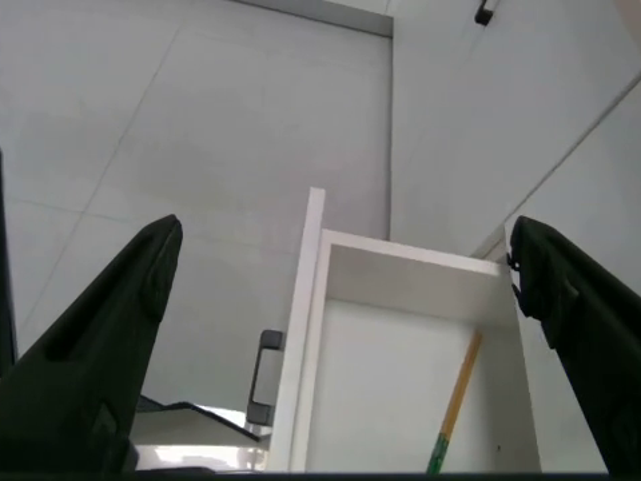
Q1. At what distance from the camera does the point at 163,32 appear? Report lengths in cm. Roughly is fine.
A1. 137 cm.

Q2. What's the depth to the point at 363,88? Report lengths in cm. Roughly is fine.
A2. 126 cm.

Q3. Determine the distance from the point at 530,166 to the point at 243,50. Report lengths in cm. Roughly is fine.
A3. 108 cm.

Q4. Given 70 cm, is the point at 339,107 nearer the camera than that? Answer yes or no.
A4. No.

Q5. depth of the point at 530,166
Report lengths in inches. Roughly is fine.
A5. 20 in.

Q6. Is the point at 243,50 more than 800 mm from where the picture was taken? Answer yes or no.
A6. Yes.

